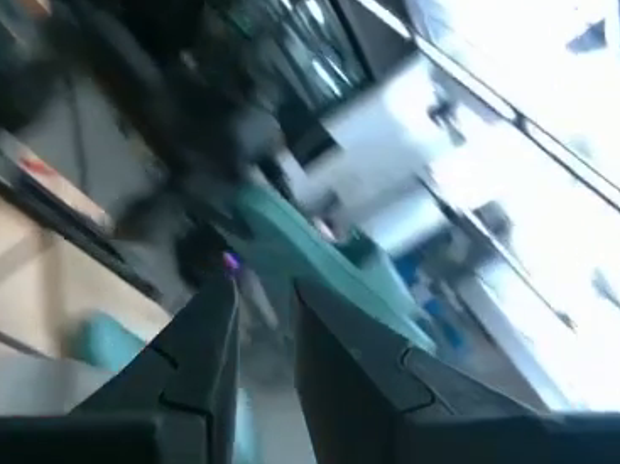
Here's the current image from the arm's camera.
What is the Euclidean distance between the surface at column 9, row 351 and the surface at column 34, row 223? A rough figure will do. 0.3 meters
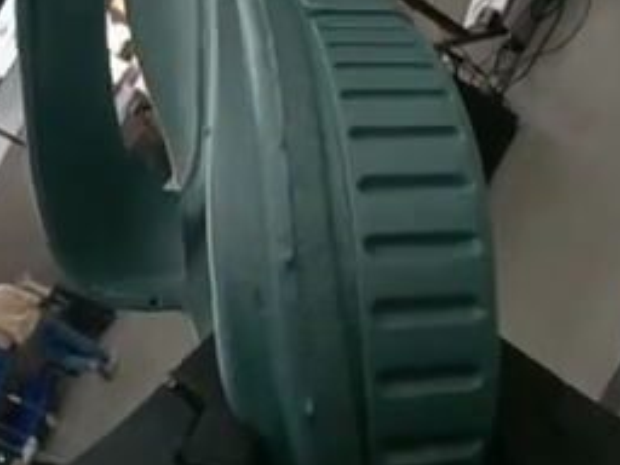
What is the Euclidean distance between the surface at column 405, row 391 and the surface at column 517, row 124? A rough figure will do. 2.8 meters
